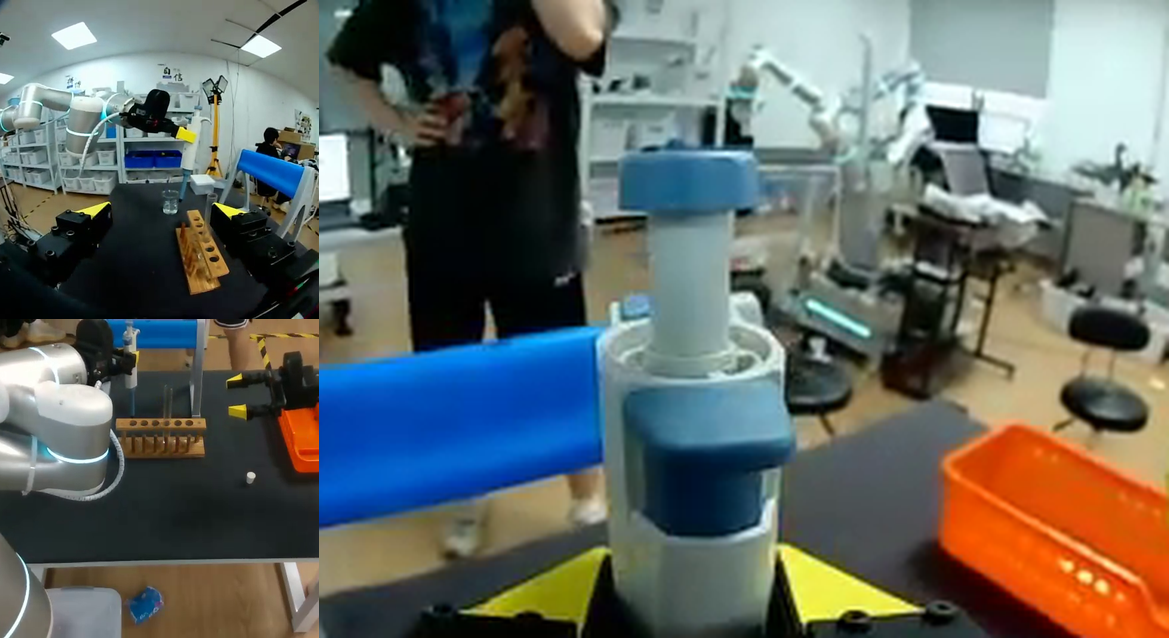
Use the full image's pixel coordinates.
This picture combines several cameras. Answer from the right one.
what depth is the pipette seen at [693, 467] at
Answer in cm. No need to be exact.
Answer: The depth is 7 centimetres.
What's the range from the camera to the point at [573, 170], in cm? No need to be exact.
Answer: Maybe 108 centimetres.
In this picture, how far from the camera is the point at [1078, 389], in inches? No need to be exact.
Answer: The point at [1078, 389] sits about 76 inches away.
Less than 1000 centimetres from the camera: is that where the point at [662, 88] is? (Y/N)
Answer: Y.
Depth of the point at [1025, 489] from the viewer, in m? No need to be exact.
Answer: It's roughly 0.64 metres from the lens.
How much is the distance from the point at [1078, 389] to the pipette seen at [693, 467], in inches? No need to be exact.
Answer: I get 85 inches.
